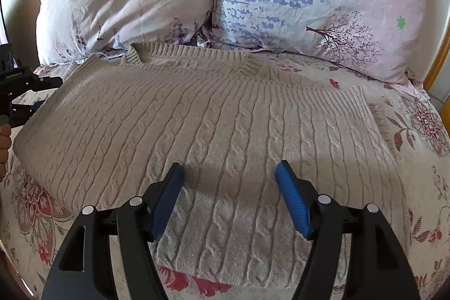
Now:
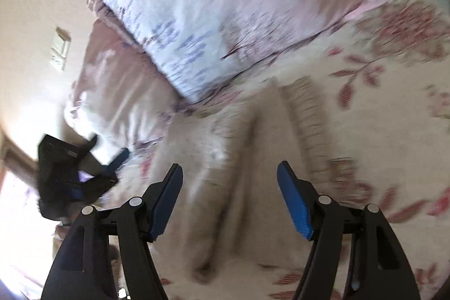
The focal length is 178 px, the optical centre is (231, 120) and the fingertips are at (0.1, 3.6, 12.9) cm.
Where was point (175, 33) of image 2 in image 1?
out of view
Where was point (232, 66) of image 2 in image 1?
[305, 43]
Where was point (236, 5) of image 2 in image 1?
[364, 9]
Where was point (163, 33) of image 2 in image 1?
out of view
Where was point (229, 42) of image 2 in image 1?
[328, 24]
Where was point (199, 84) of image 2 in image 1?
[260, 28]
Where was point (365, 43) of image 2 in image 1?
[406, 113]
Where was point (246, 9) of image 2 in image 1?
[366, 19]
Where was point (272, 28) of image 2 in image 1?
[364, 48]
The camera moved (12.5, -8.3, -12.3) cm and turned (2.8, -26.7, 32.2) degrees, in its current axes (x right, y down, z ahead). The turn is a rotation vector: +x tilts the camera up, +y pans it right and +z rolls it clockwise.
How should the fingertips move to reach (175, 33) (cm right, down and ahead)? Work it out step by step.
Same point in image 1: out of view, so can't triangulate
Depth by eye ≈ 26.5 cm
Right of the camera ≈ -9.5 cm
Down from the camera ≈ -14.9 cm
Offset = (right, down, depth) - fingertips = (-9.5, -14.9, 26.5) - (0.1, 3.6, 12.9) = (-9.6, -18.5, 13.6) cm
Is that point where the fingertips would close? no
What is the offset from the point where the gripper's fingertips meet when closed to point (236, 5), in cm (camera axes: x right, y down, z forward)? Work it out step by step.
Same point in image 1: (364, 9)
Lens distortion: too large to triangulate
Depth by eye ≈ 21.5 cm
Right of the camera ≈ 0.8 cm
Down from the camera ≈ -16.5 cm
Offset = (right, down, depth) - fingertips = (0.8, -16.5, 21.5) - (0.1, 3.6, 12.9) = (0.7, -20.1, 8.6) cm
Is that point where the fingertips would close? no
